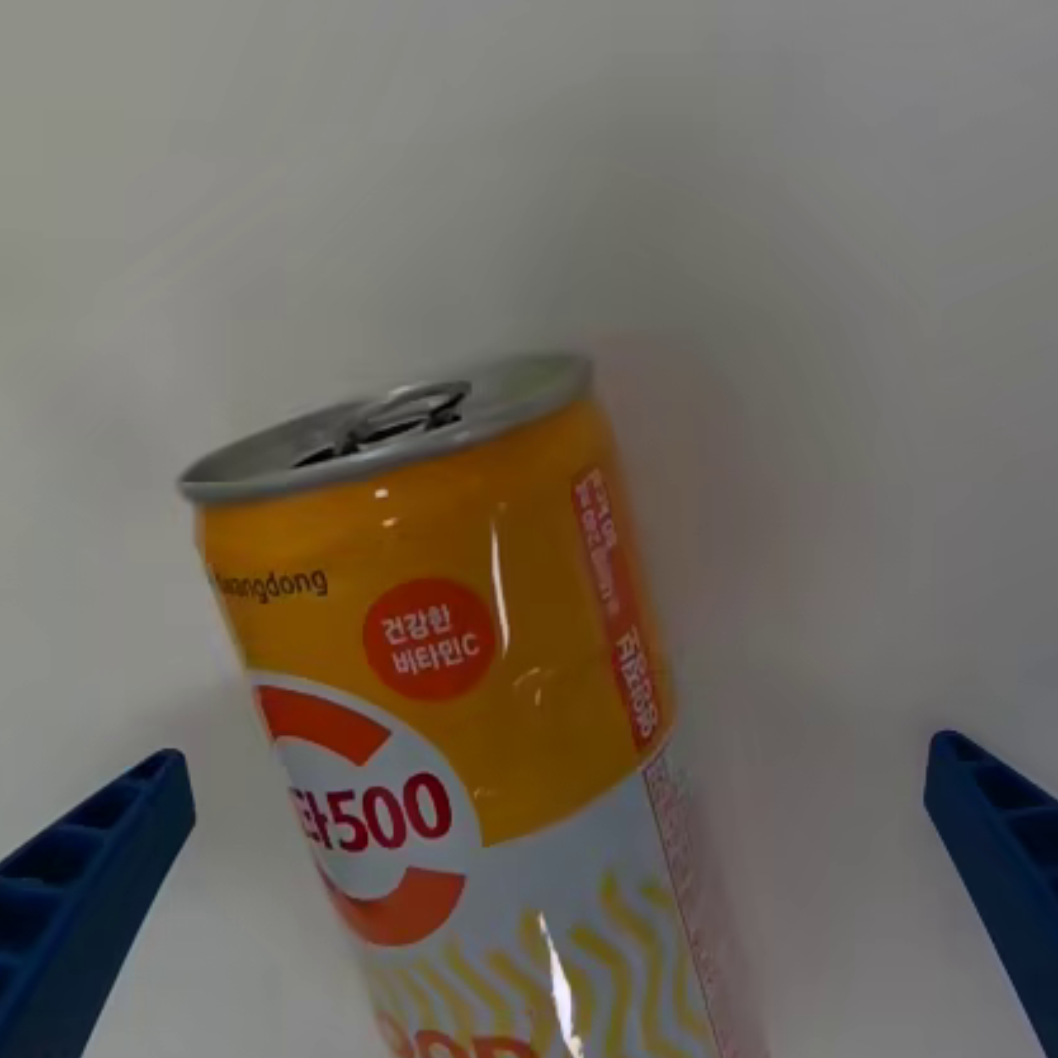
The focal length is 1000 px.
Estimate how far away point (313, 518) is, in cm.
10.0
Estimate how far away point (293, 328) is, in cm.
15.3
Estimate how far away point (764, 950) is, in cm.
16.5
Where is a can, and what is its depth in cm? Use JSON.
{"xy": [508, 838], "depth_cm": 11.0}
